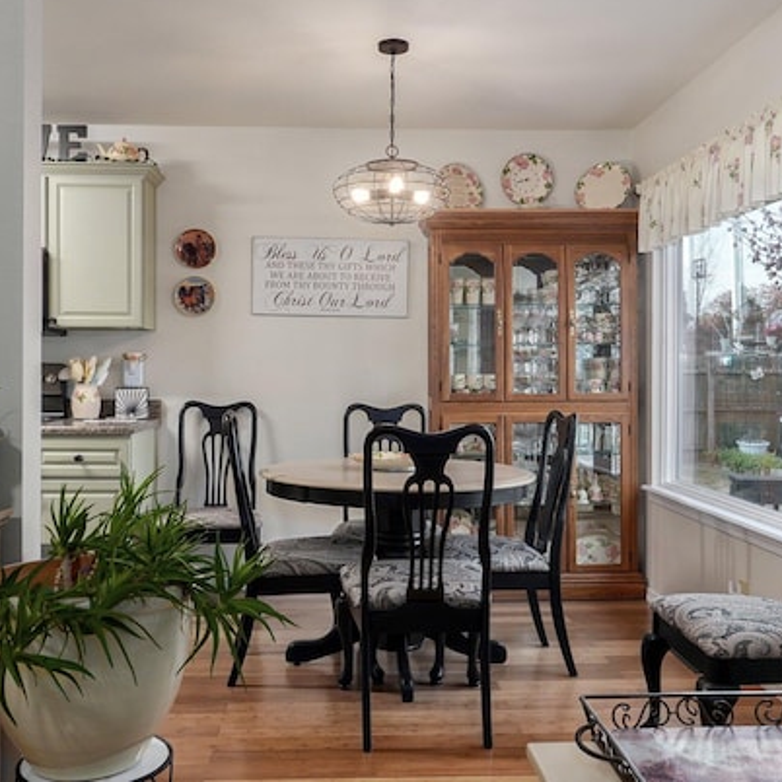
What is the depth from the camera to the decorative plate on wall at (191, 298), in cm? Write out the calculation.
Edge pixels: (172, 295), (215, 295)
Actual span parallel to the image plane ≈ 23.3 cm
Apparent span = 215 − 172 = 43 px
Focal length ≈ 910 px
Depth = focal length × actual span ÷ apparent span = 910 × 23.3 ÷ 43 = 493.1 cm
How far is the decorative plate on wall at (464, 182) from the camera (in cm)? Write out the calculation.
Edge pixels: (460, 162), (460, 209)
Actual span parallel to the image plane ≈ 25.8 cm
Apparent span = 209 − 162 = 47 px
Depth = focal length × actual span ÷ apparent span = 910 × 25.8 ÷ 47 = 499.5 cm
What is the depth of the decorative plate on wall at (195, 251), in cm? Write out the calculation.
Edge pixels: (173, 248), (217, 248)
Actual span parallel to the image plane ≈ 23.8 cm
Apparent span = 217 − 173 = 44 px
Depth = focal length × actual span ÷ apparent span = 910 × 23.8 ÷ 44 = 492.2 cm
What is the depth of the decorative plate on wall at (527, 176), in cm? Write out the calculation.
Edge pixels: (527, 152), (527, 207)
Actual span parallel to the image plane ≈ 30.4 cm
Apparent span = 207 − 152 = 55 px
Depth = focal length × actual span ÷ apparent span = 910 × 30.4 ÷ 55 = 503.0 cm
